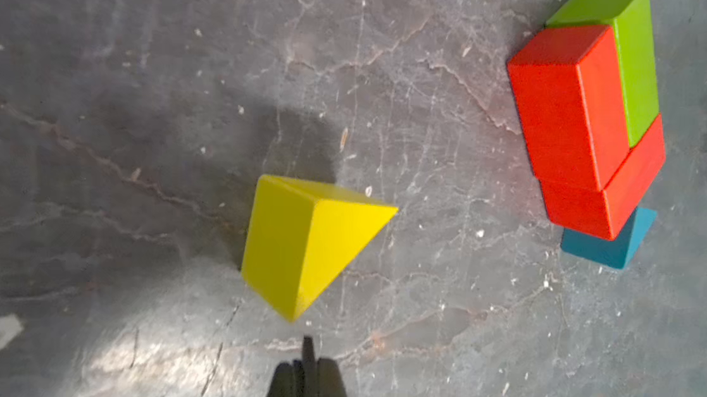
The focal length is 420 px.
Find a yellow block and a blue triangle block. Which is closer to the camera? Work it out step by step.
Yellow block: at (316, 222), depth ≈ 9.9 cm
Blue triangle block: at (612, 253), depth ≈ 20.7 cm
Compare the depths: 9.9 < 20.7
Closer to the camera: yellow block
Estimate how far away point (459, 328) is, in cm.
18.6
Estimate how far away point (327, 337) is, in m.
0.145
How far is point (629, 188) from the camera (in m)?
0.194
